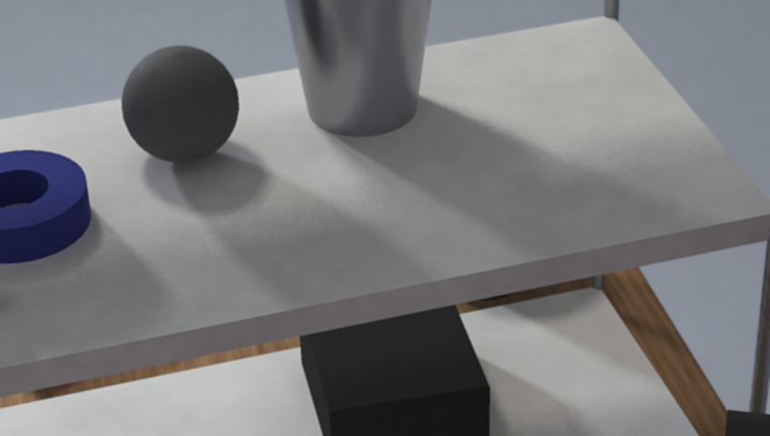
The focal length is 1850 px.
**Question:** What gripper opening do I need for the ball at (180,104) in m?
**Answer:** 0.055

